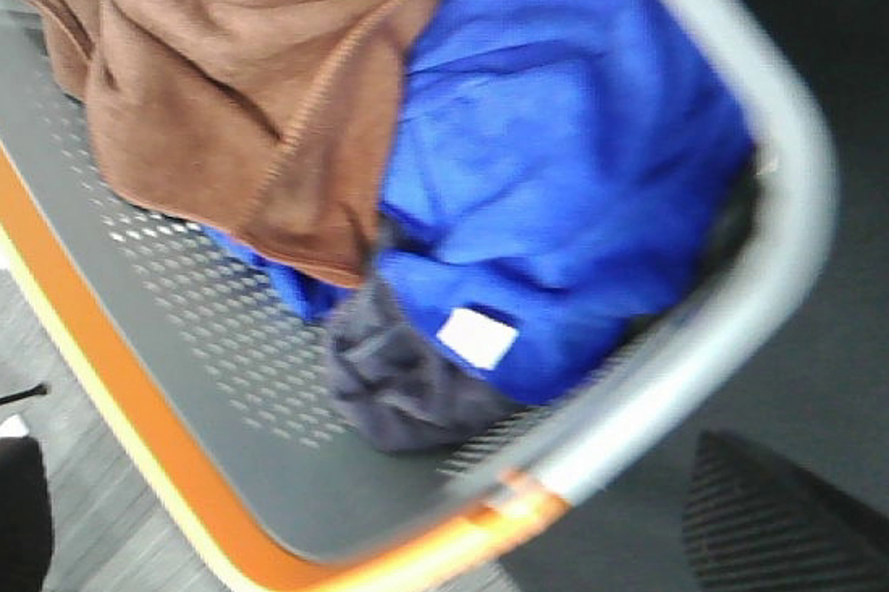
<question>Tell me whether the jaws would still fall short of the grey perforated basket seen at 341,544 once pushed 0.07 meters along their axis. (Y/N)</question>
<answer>Y</answer>
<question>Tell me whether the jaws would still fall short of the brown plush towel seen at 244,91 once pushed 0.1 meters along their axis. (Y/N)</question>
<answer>Y</answer>
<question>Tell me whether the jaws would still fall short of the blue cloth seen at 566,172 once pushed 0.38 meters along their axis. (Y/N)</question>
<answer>N</answer>
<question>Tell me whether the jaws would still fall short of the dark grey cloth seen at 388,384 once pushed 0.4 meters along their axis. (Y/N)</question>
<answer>N</answer>
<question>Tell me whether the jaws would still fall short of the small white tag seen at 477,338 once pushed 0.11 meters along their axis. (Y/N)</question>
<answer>Y</answer>
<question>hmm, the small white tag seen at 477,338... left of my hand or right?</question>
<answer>right</answer>
